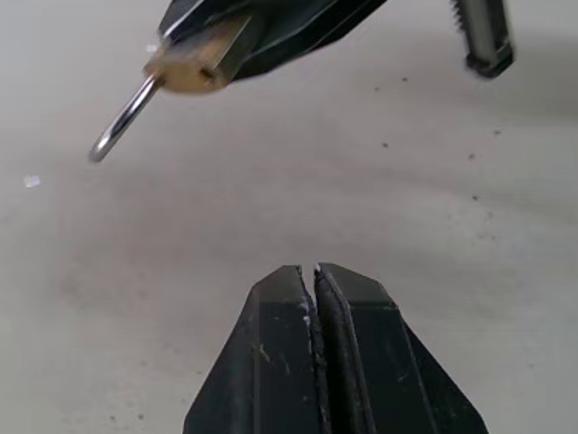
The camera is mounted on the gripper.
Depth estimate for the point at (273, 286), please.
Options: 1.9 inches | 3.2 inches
3.2 inches

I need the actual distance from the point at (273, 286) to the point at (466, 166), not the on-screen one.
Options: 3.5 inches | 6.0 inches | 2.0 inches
6.0 inches

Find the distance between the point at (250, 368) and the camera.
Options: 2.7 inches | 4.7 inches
2.7 inches

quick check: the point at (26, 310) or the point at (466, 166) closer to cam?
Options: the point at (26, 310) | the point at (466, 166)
the point at (26, 310)

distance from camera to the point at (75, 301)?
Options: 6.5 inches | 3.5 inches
6.5 inches

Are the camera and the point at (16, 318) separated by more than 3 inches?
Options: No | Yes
Yes

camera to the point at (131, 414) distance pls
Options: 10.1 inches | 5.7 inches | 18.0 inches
5.7 inches

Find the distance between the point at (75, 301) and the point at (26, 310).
0.5 inches

